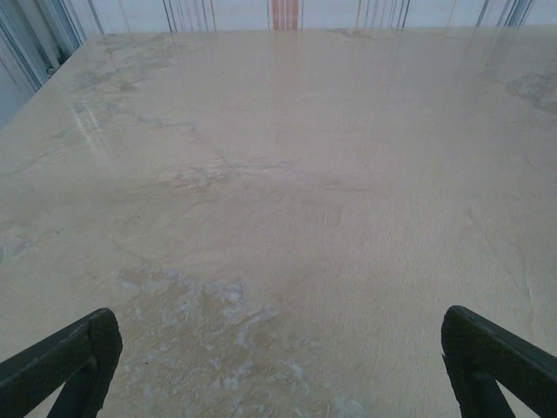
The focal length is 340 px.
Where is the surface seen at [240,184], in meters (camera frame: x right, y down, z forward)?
(-0.024, -0.016, 0.238)

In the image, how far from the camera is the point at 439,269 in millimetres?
187

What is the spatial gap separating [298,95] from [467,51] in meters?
0.199

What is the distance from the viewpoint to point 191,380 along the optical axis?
154mm

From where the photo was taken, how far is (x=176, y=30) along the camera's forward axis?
41.8 centimetres

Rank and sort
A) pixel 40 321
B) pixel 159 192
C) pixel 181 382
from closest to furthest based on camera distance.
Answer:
pixel 181 382
pixel 40 321
pixel 159 192

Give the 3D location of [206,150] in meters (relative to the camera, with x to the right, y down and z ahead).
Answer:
(-0.053, -0.044, 0.263)

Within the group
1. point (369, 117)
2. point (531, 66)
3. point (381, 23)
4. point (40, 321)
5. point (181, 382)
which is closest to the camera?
point (181, 382)

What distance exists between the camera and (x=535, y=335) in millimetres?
162

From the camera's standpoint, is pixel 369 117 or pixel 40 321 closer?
pixel 40 321

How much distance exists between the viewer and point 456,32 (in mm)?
389

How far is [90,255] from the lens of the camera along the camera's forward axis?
20.2 centimetres

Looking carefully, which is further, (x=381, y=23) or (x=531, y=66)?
(x=381, y=23)

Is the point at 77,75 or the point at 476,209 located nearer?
the point at 476,209

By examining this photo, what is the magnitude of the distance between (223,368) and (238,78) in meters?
0.269

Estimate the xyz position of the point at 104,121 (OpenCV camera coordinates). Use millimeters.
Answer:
(-150, -75, 295)

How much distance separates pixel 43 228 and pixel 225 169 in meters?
0.125

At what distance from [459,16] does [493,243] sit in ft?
1.070

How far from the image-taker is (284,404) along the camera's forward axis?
0.147 metres

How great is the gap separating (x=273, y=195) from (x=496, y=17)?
0.375 meters

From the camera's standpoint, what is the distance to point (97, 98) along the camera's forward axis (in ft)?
1.052

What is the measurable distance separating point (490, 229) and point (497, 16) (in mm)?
328

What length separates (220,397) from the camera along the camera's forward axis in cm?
14.9
